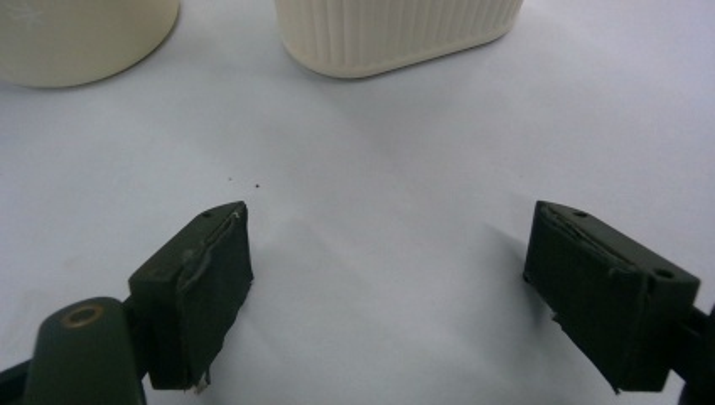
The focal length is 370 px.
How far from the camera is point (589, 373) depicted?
0.091 meters

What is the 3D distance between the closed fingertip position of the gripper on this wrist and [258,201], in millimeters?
40

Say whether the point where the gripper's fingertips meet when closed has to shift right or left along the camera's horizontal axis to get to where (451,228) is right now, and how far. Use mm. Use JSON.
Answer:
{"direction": "right", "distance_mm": 19}

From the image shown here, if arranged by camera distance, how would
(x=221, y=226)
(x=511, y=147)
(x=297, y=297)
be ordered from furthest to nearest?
(x=511, y=147)
(x=297, y=297)
(x=221, y=226)

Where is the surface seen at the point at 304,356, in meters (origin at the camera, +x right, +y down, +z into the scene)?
(-0.013, 0.039, 0.093)

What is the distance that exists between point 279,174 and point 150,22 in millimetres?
79

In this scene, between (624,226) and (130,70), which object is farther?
(130,70)

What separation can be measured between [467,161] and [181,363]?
9.7 cm

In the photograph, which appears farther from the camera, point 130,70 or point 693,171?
point 130,70

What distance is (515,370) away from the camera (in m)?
0.091

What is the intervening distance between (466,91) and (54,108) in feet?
0.487

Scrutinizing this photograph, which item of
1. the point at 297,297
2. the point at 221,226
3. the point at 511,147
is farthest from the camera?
the point at 511,147

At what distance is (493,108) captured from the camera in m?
0.129

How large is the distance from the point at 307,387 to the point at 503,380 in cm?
4.8

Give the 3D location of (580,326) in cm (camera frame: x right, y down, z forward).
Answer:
(4.4, 2.4, 7.1)

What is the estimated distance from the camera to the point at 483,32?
13.6 centimetres

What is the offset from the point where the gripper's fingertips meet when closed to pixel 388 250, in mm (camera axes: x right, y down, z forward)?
(0, 7, -6)

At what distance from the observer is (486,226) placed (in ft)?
0.358

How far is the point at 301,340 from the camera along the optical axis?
0.095 m

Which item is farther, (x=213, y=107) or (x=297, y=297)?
(x=213, y=107)

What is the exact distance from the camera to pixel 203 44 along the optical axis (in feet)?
0.477

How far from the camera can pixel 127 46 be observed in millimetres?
131

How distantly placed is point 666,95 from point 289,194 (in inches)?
5.47

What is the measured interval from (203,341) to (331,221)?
52mm

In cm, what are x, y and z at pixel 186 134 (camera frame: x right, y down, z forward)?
(-5.8, -2.3, 12.5)

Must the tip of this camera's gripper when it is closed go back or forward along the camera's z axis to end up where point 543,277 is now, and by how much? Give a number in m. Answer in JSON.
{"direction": "back", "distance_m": 0.030}

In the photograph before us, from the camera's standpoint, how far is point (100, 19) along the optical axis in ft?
0.392
